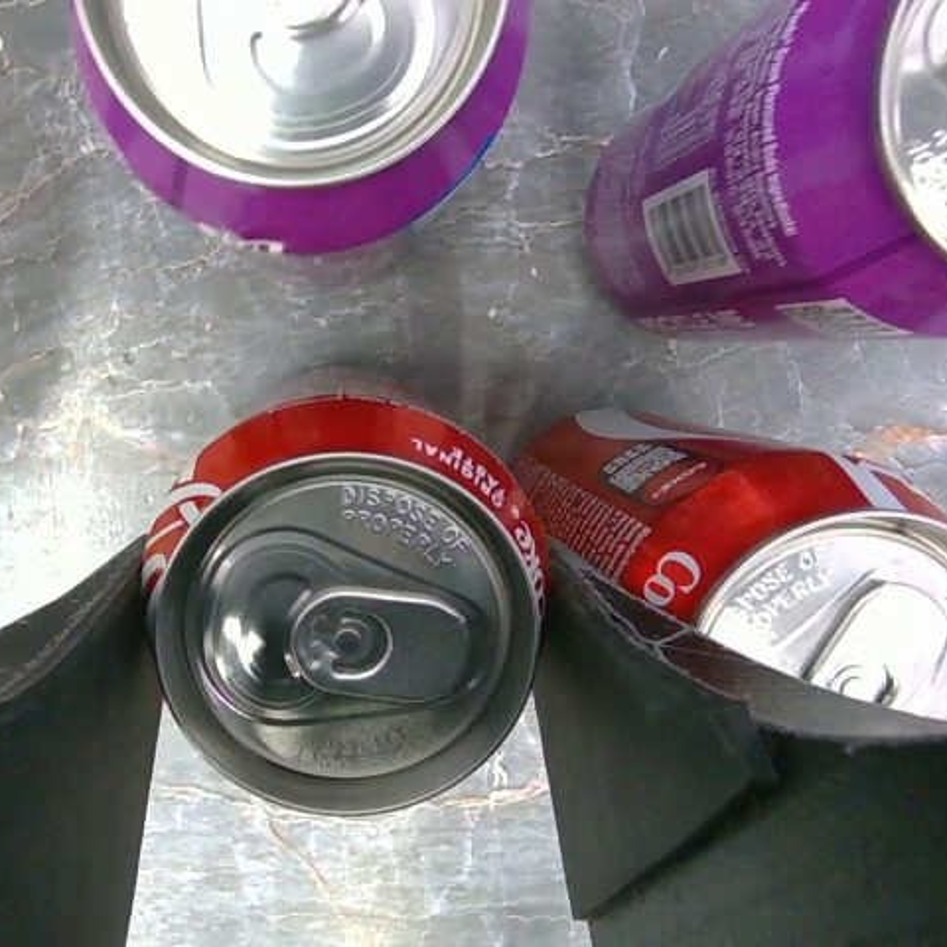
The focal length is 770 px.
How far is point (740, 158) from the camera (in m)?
0.12
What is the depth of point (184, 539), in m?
0.11
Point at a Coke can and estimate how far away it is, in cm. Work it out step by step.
Location: (346, 571)
Endpoints: (235, 427), (459, 778)
Size in pixels = √((459 - 235)² + (778 - 427)²) = 416 px
True size ≈ 6.2 cm
Depth = focal length · true size / size in pixels = 770 · 6.2 / 416 = 11.5 cm
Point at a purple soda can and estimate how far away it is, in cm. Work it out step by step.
Location: (302, 127)
Endpoints: (107, 127), (500, 127)
Size in pixels = 500 - 107 = 393 px
True size ≈ 5.4 cm
Depth = focal length · true size / size in pixels = 770 · 5.4 / 393 = 10.6 cm
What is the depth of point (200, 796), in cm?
23.5
